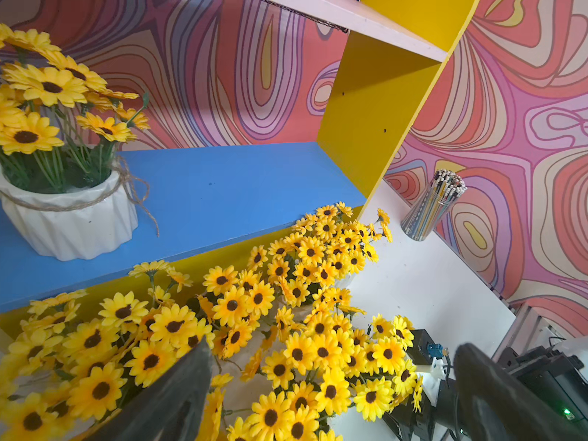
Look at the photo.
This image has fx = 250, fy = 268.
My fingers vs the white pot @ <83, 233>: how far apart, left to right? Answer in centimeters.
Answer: 23.4 cm to the left.
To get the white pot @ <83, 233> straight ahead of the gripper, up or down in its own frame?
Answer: Down.
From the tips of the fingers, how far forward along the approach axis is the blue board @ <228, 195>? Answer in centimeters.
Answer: 29.4 cm.
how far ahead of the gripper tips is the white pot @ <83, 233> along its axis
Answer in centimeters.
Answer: 13.9 cm.
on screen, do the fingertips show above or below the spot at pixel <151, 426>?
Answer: Above.
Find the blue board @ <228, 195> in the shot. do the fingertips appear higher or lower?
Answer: Lower.
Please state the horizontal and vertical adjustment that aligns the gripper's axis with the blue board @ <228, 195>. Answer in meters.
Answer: 0.160 m to the left; 0.057 m down.
